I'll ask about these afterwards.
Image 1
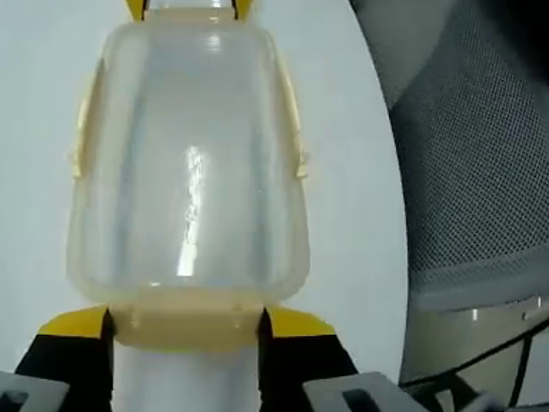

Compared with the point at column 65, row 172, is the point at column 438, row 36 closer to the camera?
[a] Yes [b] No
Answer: [b] No
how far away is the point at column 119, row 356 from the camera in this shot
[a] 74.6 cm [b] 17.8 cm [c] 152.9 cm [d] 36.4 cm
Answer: [b] 17.8 cm
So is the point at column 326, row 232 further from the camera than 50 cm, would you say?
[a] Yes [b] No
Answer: [b] No
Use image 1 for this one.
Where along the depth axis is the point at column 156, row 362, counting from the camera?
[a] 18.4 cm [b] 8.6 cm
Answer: [a] 18.4 cm
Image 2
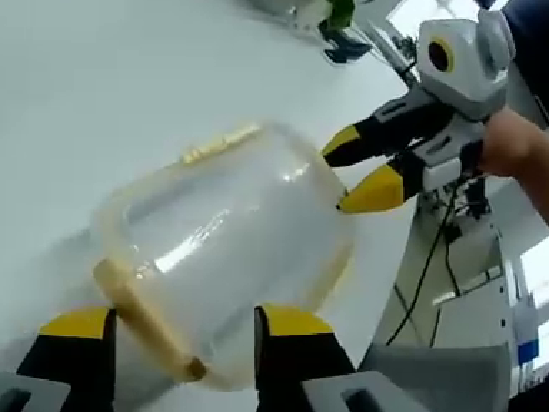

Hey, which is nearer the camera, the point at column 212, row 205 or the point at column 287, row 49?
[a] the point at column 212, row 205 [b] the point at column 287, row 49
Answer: [a] the point at column 212, row 205
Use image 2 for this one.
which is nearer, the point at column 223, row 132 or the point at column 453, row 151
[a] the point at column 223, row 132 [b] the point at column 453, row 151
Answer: [b] the point at column 453, row 151
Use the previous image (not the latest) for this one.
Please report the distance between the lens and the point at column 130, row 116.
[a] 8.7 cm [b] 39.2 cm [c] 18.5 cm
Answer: [c] 18.5 cm
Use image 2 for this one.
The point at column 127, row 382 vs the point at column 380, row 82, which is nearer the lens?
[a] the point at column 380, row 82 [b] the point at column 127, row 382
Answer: [b] the point at column 127, row 382
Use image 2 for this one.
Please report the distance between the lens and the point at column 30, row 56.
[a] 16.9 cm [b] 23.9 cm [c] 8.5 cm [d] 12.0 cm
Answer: [a] 16.9 cm
